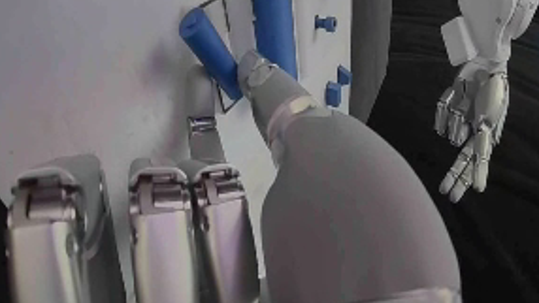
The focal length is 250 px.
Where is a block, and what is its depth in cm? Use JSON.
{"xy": [270, 15], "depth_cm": 14.5}
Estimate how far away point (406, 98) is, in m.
1.15
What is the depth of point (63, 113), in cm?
8.7
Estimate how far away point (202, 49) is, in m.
0.12
